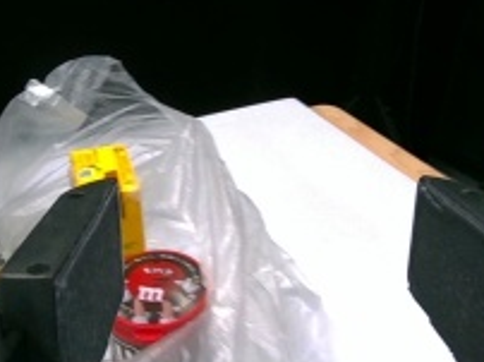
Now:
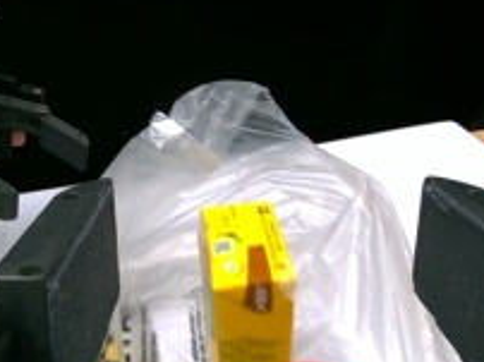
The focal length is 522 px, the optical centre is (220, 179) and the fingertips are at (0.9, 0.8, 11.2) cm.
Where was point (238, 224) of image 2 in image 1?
[98, 159]
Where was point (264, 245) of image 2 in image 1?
[117, 170]
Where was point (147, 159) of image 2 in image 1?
[25, 118]
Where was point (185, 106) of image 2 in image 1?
[55, 77]
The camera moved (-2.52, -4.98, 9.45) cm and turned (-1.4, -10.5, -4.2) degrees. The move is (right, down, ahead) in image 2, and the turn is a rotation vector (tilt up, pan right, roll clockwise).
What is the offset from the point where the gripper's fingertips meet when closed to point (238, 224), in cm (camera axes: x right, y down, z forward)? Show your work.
In image 1: (98, 159)
Lens distortion: small
With the camera's turn undone = (98, 159) rotated by (1.4, 10.5, 4.2) degrees = (198, 142)
Shift in y = 142 − 224 = -82 px
Pixels from centre = 142 − 179 = -37 px
Depth = (focal length × move down − pixels from centre × move ahead) / shift = (522 × (-4.98) − (-37) × 9.45) / (-82) = (-2599.56 − (-349.65)) / (-82) = -2249.91 / (-82) = 27.4 cm
Right of the camera = (x − centre x) × depth / focal length = (238 − 220) × 27.4 / 522 = 0.9 cm
Down from the camera = (y − centre y) × depth / focal length = (224 − 179) × 27.4 / 522 = 2.4 cm
Offset = (right, down, depth) − fingertips = (0.9, 2.4, 27.4) − (0.9, 0.8, 11.2) = (0.0, 1.6, 16.2) cm
Between the fingers? no
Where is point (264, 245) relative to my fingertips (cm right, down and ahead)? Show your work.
In image 1: (117, 170)
Lens distortion: small
With the camera's turn undone = (117, 170) rotated by (1.4, 10.5, 4.2) degrees = (215, 154)
Shift in y = 154 − 245 = -91 px
Pixels from centre = 154 − 179 = -25 px
Depth = (focal length × move down − pixels from centre × move ahead) / shift = (522 × (-4.98) − (-25) × 9.45) / (-91) = (-2599.56 − (-236.25)) / (-91) = -2363.31 / (-91) = 26.0 cm
Right of the camera = (x − centre x) × depth / focal length = (264 − 220) × 26.0 / 522 = 2.2 cm
Down from the camera = (y − centre y) × depth / focal length = (245 − 179) × 26.0 / 522 = 3.3 cm
Offset = (right, down, depth) − fingertips = (2.2, 3.3, 26.0) − (0.9, 0.8, 11.2) = (1.3, 2.5, 14.8) cm
Between the fingers? no
